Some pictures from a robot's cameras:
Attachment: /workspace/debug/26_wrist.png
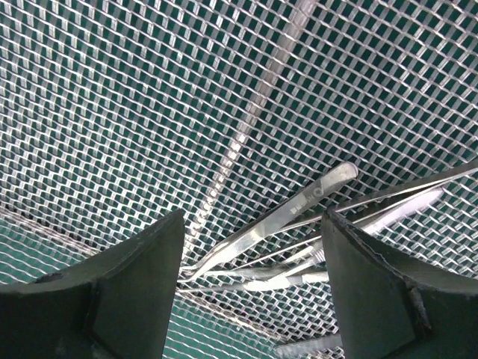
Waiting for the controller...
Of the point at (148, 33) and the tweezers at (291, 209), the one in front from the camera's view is the point at (148, 33).
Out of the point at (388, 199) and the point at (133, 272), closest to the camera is the point at (133, 272).
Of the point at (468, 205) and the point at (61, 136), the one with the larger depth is the point at (61, 136).
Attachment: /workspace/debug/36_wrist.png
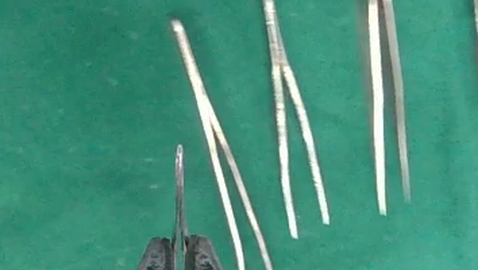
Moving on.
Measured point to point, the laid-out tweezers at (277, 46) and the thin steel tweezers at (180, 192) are 5.8 cm apart.
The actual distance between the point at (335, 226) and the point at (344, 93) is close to 5.4 cm.
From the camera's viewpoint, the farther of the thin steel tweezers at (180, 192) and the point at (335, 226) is the point at (335, 226).
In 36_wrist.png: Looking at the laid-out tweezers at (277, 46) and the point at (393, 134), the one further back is the point at (393, 134).
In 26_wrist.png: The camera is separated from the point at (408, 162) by 14.4 cm.
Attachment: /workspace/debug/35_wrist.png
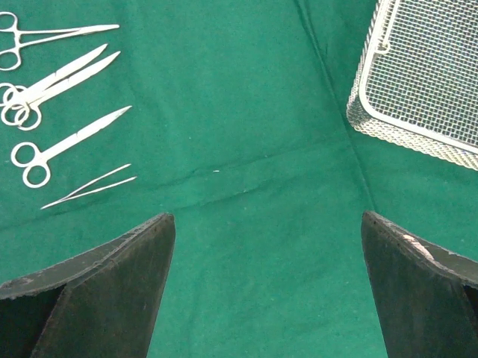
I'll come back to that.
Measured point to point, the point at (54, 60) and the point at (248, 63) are 21.7 cm apart.
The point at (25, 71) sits 38.0 cm from the camera.
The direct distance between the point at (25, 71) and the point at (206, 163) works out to 22.7 cm.
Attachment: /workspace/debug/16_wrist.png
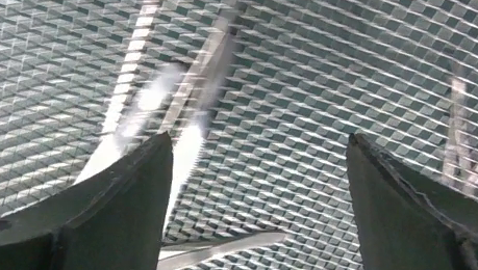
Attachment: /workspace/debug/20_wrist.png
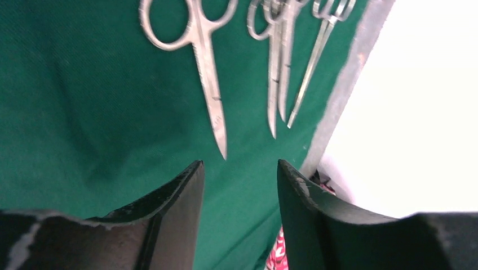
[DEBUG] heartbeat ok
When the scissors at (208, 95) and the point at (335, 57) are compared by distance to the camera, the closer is the scissors at (208, 95).
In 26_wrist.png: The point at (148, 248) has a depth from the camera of 10.0 cm.
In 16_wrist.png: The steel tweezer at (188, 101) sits 18.8 cm from the camera.
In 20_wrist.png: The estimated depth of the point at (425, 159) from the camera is 41.2 cm.
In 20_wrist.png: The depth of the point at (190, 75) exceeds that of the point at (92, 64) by 3.9 cm.
